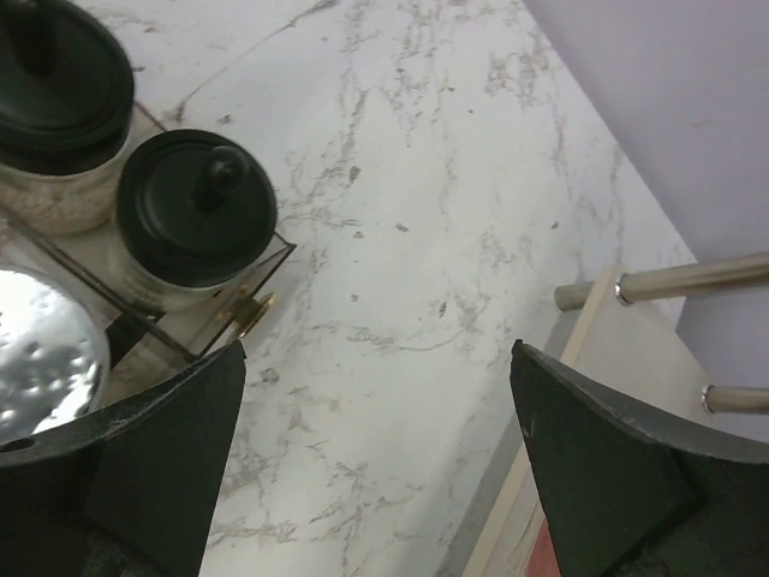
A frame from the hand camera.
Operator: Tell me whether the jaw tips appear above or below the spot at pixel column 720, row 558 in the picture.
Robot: In the picture, the jaw tips are above the spot at pixel column 720, row 558.
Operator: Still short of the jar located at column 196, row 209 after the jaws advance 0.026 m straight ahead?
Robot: Yes.
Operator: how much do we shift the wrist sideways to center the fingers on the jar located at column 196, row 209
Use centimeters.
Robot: Something like 7.0 cm left.
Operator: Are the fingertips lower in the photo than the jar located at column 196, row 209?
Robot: Yes.
